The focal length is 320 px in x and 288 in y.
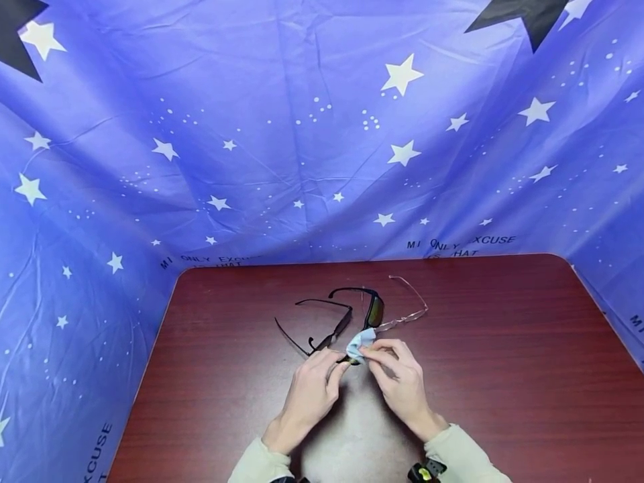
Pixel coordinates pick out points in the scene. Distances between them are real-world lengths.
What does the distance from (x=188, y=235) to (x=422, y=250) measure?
1.856 ft

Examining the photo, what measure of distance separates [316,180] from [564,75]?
15.92 inches

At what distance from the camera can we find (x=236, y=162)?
0.510 m

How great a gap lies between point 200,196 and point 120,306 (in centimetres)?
28.4

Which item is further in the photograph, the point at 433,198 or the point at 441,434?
the point at 433,198

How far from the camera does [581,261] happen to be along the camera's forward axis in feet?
2.466

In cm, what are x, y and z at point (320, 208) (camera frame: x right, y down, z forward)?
(-0.2, -7.1, 61.1)

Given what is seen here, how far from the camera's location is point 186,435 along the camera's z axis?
588 mm

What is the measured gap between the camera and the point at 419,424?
0.446 meters

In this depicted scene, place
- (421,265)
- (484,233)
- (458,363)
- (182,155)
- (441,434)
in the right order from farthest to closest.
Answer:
(421,265), (484,233), (458,363), (182,155), (441,434)

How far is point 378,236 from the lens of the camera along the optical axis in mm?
740

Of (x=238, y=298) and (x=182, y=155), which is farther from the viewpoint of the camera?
(x=238, y=298)

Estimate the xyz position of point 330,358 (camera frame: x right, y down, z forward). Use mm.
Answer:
(13, 198, 481)

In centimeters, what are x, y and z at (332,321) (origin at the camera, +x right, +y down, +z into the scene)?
(2.4, 20.4, 72.6)

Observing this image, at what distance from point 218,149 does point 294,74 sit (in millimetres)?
169

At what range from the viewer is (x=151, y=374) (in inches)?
26.00

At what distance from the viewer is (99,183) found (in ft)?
1.770

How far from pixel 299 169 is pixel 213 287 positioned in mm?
438

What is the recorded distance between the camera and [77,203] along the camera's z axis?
1.760ft

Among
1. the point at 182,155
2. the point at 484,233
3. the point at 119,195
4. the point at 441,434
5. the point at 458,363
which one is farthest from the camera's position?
the point at 484,233

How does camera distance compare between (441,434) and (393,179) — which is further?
(393,179)

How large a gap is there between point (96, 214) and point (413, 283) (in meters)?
0.692

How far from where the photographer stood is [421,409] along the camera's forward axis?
1.487 ft
